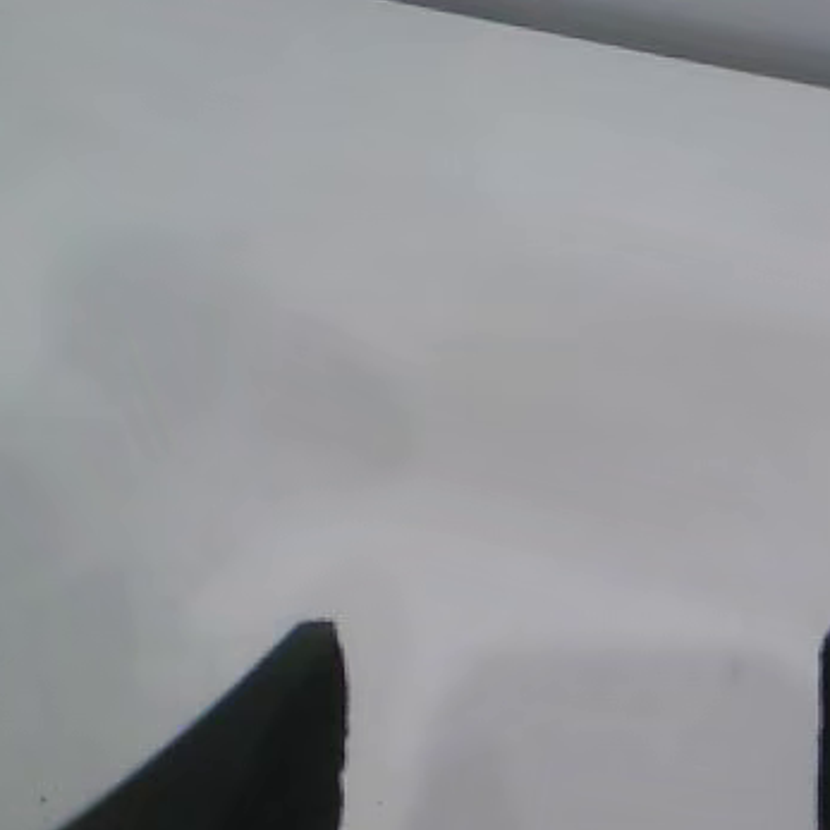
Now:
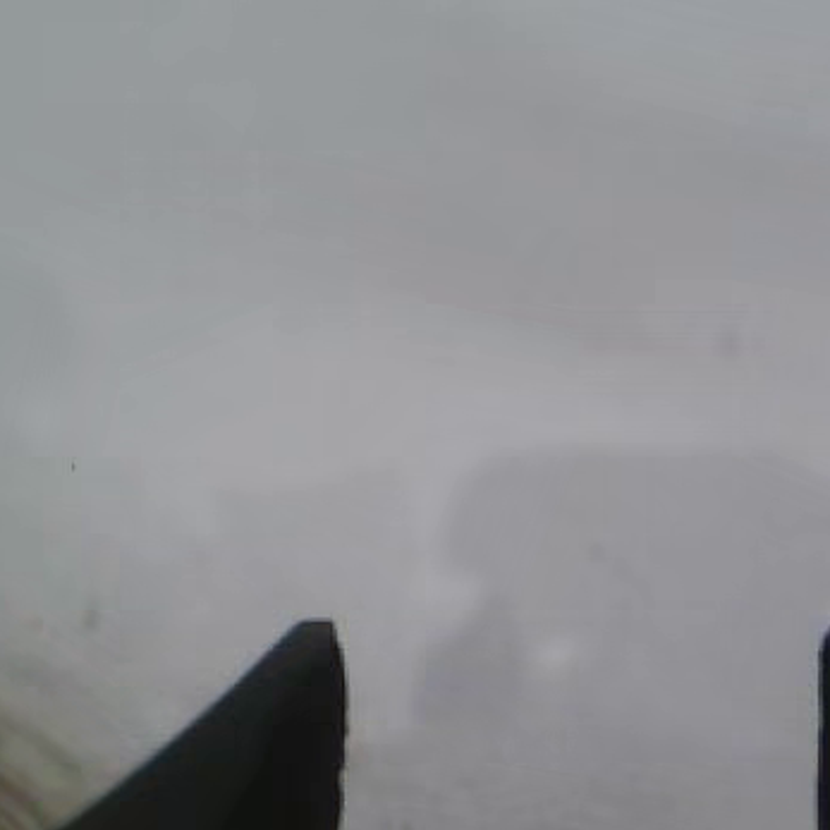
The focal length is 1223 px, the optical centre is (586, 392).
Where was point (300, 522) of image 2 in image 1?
out of view
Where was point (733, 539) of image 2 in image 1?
out of view
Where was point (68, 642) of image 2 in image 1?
out of view
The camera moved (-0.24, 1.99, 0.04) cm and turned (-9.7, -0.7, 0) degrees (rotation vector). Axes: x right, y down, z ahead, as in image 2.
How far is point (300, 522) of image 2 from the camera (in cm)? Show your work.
Match in image 1: out of view, so can't triangulate
Estimated depth ≈ 24.5 cm
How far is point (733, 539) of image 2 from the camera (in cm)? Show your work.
Match in image 1: out of view, so can't triangulate
Estimated depth ≈ 23.7 cm
